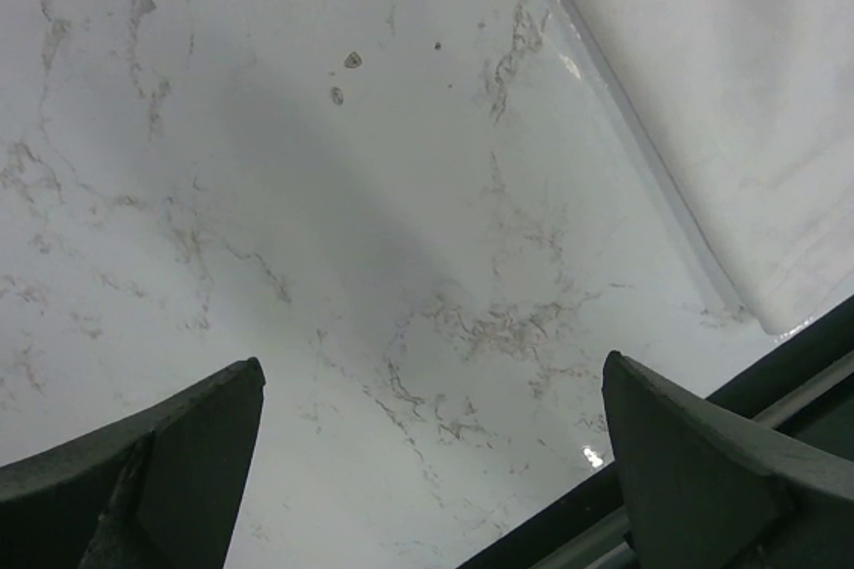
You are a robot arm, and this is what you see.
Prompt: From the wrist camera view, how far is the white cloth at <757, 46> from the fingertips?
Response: 6.1 inches

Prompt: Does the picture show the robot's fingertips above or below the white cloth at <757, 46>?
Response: below

